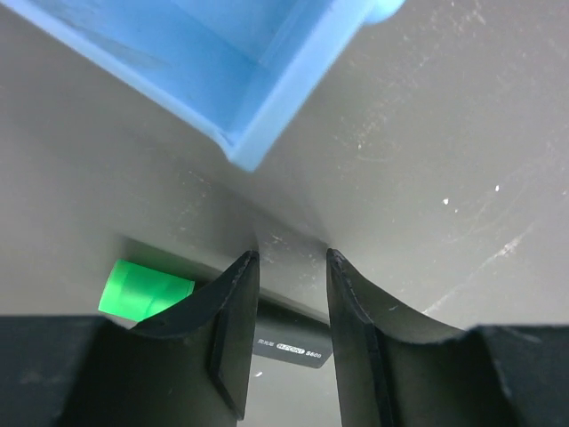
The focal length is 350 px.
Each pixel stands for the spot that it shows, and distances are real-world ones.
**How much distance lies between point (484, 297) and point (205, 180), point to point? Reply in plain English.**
5.7 inches or so.

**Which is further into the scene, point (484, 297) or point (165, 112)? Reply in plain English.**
Probably point (484, 297).

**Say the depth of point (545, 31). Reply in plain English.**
Looks like 4.5 inches.

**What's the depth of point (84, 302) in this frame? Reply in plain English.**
Point (84, 302) sits about 6.2 inches away.

